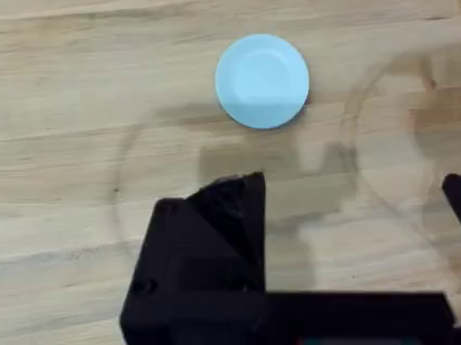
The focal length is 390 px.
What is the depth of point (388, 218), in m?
0.512
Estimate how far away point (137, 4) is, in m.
0.472
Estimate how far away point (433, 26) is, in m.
0.510
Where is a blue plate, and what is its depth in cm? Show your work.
Position in the image: (263, 77)
Opposite edges: (262, 35), (262, 128)
Size in the image = 128 - 35 = 93 px
Real size ≈ 11.3 cm
Distance from the camera = focal length × real size / size in the image = 390 × 11.3 / 93 = 47.4 cm
